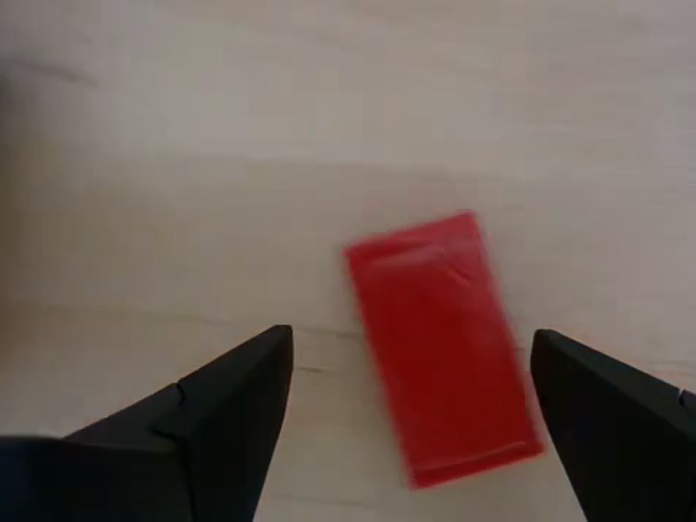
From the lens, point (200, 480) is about 6 cm away.
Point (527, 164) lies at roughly 13 cm from the camera.
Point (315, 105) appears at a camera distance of 14 cm.
